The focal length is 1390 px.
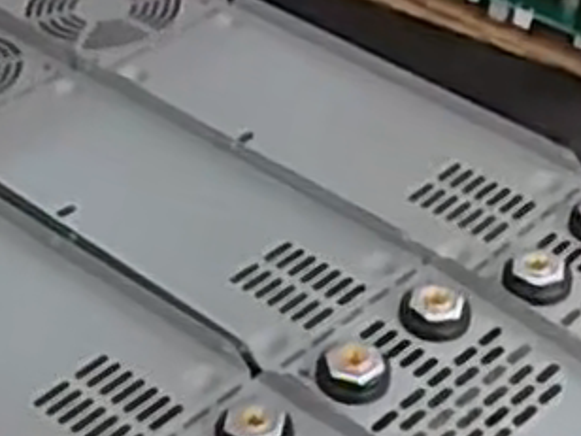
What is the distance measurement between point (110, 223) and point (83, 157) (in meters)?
0.056

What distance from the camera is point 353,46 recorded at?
0.782 m

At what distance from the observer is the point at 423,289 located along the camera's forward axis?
594mm

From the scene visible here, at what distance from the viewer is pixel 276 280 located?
613 millimetres

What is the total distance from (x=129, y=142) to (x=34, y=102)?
6.7cm

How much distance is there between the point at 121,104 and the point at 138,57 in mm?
43

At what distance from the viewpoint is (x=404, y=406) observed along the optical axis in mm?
555

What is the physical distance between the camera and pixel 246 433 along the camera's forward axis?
20.99 inches

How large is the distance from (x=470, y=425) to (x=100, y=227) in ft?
0.666

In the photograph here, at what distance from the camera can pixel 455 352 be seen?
1.896 ft

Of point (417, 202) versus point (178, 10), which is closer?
point (417, 202)

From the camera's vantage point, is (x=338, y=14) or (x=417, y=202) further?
(x=338, y=14)

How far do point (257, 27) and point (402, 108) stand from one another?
4.43 inches

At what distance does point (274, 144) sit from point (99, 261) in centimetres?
11.8

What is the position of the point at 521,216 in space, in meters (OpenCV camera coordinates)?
(0.108, -0.001, 0.647)

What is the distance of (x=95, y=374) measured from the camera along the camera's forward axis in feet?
1.869

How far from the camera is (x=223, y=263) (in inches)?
24.43

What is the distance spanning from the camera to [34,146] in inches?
27.78

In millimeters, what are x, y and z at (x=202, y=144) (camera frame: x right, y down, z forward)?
(-43, -37, 696)

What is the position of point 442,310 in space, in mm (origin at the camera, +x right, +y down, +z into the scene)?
(64, 39, 587)
